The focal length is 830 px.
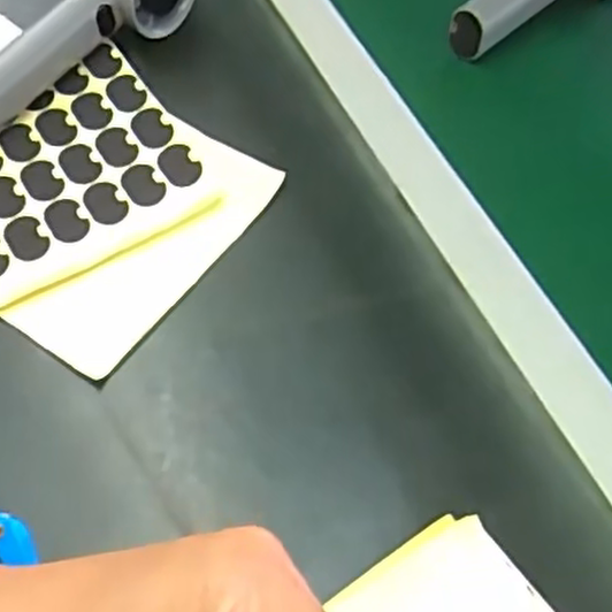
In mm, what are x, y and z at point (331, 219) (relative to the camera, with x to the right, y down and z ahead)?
(13, -45, 434)

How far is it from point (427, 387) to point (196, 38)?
0.28m

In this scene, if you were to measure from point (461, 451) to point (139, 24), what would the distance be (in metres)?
0.31

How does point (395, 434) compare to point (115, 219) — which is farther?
point (115, 219)

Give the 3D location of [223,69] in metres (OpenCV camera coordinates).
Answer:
(-0.051, -0.147, 0.515)

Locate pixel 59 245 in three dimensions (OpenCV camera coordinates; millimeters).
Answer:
(-125, -31, 414)

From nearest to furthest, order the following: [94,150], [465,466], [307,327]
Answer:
[465,466], [307,327], [94,150]

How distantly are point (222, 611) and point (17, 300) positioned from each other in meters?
0.27

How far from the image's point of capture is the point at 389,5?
1.834 feet

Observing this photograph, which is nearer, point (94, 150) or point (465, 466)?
point (465, 466)

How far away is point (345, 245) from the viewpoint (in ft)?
1.40

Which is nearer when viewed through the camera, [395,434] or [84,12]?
[395,434]

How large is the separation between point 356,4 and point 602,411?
32.8 cm

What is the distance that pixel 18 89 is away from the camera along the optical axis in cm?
44.9

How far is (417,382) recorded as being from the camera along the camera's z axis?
38.5 cm

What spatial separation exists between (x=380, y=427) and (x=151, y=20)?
28.6 centimetres

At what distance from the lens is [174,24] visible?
1.676ft

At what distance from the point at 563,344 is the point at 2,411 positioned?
26.4 cm

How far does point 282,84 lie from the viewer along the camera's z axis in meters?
0.49

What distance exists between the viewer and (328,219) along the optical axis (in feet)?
1.43

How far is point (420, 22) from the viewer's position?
0.55 metres

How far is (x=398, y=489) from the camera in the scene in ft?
1.19

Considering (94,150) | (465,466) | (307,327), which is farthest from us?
(94,150)
